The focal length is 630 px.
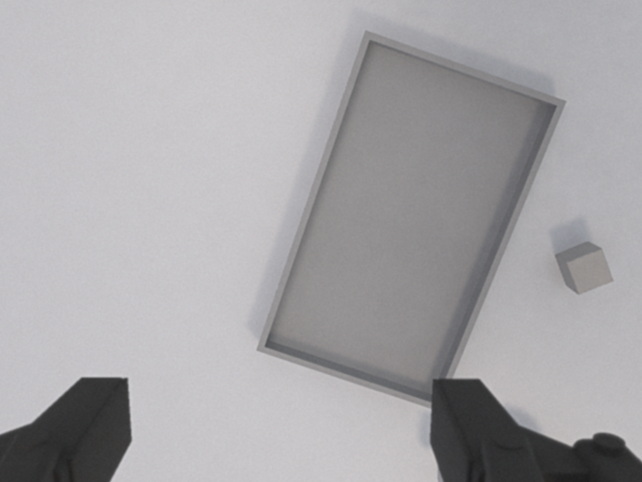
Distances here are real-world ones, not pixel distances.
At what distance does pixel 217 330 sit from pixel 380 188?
15.0 cm

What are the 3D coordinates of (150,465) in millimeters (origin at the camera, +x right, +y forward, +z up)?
(-125, 460, -165)

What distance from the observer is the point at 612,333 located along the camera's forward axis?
1.421ft

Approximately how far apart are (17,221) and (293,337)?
0.671ft

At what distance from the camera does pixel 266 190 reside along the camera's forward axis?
418 mm

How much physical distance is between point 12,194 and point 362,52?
9.90 inches

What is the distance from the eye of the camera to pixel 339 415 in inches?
17.67

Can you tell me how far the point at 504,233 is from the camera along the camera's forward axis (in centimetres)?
40.5

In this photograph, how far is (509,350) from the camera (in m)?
0.44

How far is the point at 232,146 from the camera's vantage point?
1.354ft

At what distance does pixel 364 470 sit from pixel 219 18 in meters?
0.33

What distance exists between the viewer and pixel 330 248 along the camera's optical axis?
1.384 feet

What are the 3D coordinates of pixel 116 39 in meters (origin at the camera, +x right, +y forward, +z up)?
(-0.131, 0.401, 0.129)

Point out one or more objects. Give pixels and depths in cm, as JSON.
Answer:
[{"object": "cube", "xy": [584, 267], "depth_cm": 40.0}, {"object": "tray", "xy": [407, 219], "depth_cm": 41.7}]

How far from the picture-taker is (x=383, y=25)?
0.40m

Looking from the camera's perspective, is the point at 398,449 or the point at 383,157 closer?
the point at 383,157
